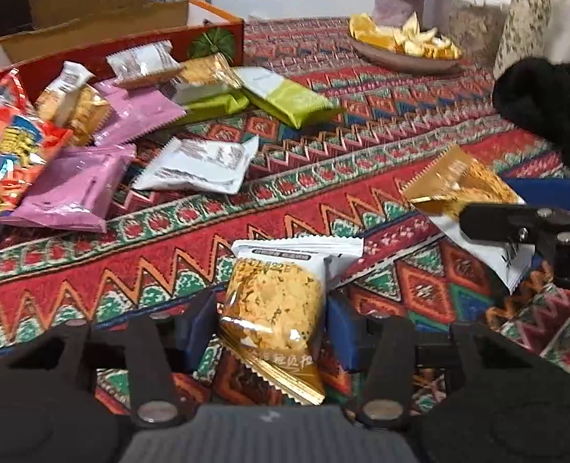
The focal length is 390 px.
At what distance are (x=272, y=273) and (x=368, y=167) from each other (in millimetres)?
177

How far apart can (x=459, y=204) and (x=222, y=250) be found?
0.134 meters

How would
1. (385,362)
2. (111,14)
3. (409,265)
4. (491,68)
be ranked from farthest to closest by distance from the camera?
(491,68) > (111,14) > (409,265) > (385,362)

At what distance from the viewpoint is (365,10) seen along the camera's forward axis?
2.952 feet

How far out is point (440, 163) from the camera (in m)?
0.206

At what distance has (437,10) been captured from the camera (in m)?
0.682

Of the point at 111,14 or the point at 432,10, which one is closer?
the point at 111,14

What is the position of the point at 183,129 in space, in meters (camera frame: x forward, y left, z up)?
(0.328, 0.091, 0.090)

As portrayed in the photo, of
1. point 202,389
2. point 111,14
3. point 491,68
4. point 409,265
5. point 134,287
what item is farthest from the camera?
point 491,68

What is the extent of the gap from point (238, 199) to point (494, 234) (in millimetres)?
164

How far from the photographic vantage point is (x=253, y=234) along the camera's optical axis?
23.5 cm

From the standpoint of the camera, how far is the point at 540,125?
0.358 metres

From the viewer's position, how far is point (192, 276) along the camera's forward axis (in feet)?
0.678

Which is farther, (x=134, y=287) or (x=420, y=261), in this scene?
(x=420, y=261)

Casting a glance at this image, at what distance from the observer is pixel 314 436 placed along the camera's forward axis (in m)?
0.056

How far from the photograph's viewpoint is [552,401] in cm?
5.4

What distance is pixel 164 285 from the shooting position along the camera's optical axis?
0.200 m

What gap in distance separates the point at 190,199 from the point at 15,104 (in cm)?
18.0

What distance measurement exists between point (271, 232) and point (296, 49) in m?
0.397

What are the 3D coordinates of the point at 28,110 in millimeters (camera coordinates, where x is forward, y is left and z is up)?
(253, 210, 96)

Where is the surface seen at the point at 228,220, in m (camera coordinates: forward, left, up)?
(0.242, 0.035, 0.007)

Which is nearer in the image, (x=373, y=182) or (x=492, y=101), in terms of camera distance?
(x=373, y=182)

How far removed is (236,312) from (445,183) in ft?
0.430
